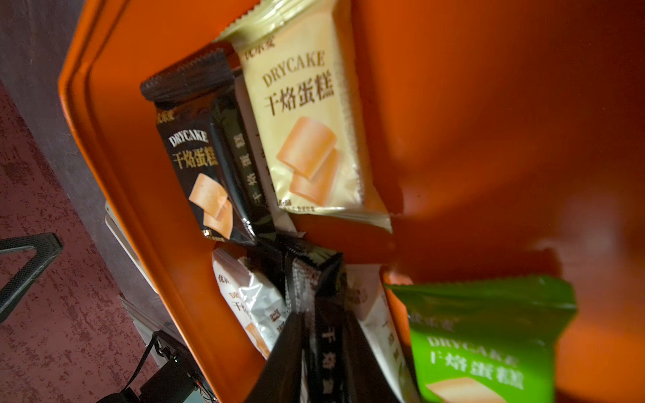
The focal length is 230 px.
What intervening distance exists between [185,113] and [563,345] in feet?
0.534

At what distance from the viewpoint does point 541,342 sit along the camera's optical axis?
0.228 feet

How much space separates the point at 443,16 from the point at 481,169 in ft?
0.145

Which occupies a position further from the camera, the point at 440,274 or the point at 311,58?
the point at 440,274

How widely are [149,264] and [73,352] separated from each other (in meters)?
0.653

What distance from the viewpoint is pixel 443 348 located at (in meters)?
0.087

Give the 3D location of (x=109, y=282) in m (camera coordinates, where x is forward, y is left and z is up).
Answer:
(0.539, 0.498, -0.192)

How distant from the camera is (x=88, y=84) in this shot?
8.5 centimetres

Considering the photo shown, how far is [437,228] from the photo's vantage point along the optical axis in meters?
0.087

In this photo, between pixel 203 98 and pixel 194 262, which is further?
pixel 194 262

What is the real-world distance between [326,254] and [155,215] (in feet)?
0.286

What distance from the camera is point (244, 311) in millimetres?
127

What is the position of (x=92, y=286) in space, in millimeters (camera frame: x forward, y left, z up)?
(516, 515, -190)

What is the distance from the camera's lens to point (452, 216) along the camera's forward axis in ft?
0.272

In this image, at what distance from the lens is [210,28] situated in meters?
0.082

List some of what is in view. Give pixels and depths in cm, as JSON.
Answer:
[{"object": "black cookie packet", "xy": [310, 279], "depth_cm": 8.8}]

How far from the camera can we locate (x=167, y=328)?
404mm

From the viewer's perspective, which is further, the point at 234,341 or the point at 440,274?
the point at 234,341
